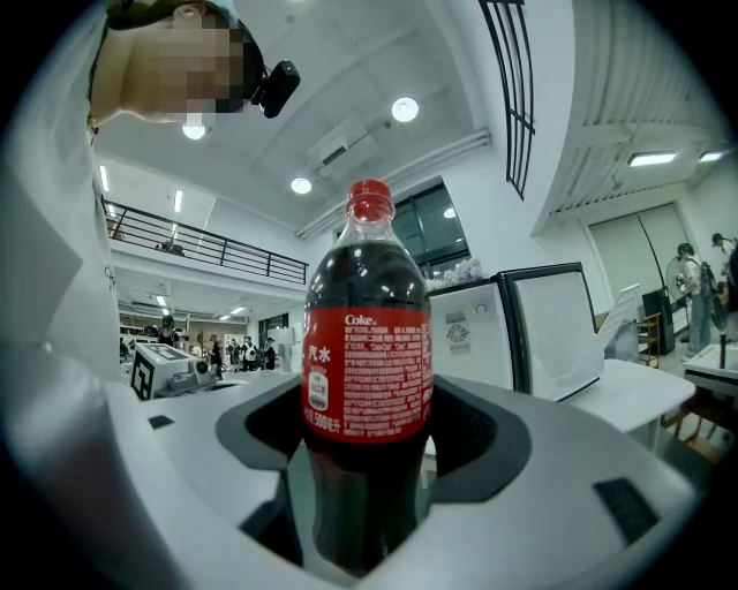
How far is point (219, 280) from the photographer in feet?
9.877

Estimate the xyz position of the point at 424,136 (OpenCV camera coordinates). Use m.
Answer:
(1.084, -3.051, 2.687)

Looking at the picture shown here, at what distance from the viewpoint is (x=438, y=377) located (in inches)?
3.62

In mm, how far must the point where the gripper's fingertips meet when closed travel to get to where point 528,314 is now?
577

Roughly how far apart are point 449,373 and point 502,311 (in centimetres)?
40.5

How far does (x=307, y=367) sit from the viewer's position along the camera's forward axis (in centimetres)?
7.8

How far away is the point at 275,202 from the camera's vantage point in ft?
12.186

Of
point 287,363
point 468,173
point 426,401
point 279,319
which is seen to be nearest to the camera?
point 426,401

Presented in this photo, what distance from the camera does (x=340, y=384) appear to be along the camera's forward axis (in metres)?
0.068

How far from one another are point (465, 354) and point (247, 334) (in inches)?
290.23

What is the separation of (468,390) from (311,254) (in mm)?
5371

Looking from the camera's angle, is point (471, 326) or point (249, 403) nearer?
point (249, 403)

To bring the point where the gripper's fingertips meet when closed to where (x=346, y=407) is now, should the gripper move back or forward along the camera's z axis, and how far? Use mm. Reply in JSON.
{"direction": "back", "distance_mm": 40}

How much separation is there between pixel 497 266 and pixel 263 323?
7.249m

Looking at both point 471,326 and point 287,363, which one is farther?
point 287,363

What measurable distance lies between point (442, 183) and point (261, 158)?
3.913 meters

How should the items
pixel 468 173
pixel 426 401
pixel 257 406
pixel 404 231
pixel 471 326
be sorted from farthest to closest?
pixel 404 231 > pixel 468 173 > pixel 471 326 > pixel 426 401 > pixel 257 406

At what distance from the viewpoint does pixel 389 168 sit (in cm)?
344.2

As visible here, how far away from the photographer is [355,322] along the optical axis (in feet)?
0.241

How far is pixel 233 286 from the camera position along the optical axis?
325.4 cm

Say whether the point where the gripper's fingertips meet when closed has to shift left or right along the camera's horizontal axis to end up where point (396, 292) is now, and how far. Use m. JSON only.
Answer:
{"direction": "right", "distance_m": 0.019}

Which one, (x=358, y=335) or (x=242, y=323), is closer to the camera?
(x=358, y=335)

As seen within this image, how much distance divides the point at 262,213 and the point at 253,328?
438.9 cm

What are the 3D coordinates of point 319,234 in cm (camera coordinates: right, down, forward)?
(-150.0, -168.7, 497.6)

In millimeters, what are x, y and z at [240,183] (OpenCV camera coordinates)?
(-2869, -2371, 2965)

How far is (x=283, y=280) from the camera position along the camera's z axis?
4163 millimetres

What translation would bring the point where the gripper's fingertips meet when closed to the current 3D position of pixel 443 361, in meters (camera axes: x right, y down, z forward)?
(0.354, 0.282, 0.648)
